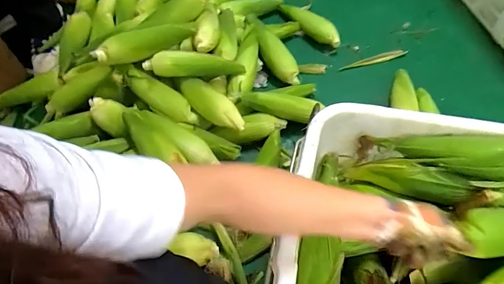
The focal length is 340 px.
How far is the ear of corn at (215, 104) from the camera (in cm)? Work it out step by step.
Opposite edges: (179, 82), (244, 127)
Physical span ≈ 18.2 cm
Apparent span = √((244 - 179)² + (127 - 82)²) = 79 px
Depth = focal length × physical span / apparent span = 340 × 18.2 / 79 = 78.3 cm
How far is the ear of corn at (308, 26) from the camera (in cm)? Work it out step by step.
Opposite edges: (279, 5), (340, 42)
Physical span ≈ 21.7 cm
Apparent span = √((340 - 279)² + (42 - 5)²) = 71 px
Depth = focal length × physical span / apparent span = 340 × 21.7 / 71 = 103.9 cm
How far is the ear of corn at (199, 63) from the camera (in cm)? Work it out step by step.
Opposite edges: (142, 64), (243, 65)
Physical span ≈ 24.4 cm
Apparent span = √((243 - 142)² + (65 - 64)²) = 101 px
Depth = focal length × physical span / apparent span = 340 × 24.4 / 101 = 82.1 cm
